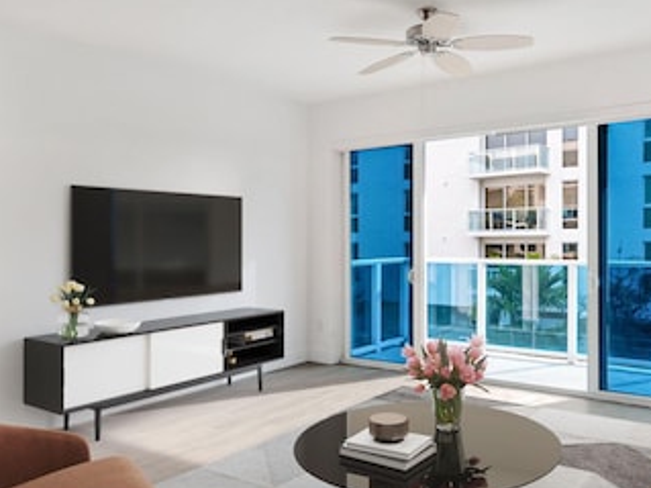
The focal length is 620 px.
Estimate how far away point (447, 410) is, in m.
2.725
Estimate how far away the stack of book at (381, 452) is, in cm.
250.2
